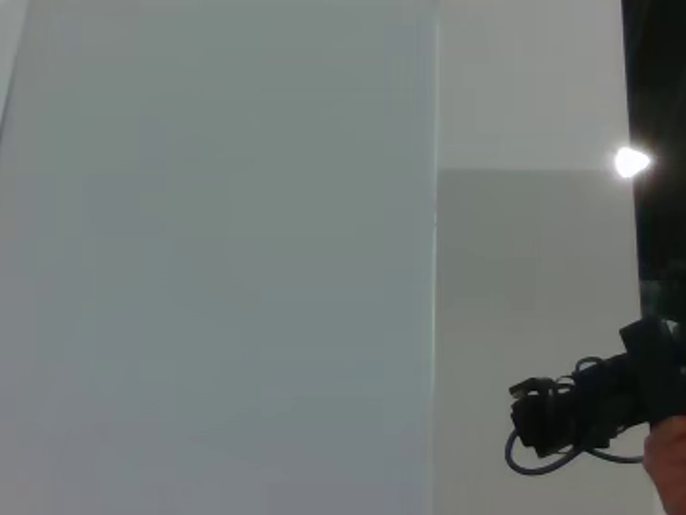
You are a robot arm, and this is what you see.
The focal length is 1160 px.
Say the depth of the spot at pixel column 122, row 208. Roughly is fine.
990 mm
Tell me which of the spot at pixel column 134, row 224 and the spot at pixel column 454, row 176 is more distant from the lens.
the spot at pixel column 454, row 176
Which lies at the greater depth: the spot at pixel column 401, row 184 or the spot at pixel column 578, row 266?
the spot at pixel column 578, row 266
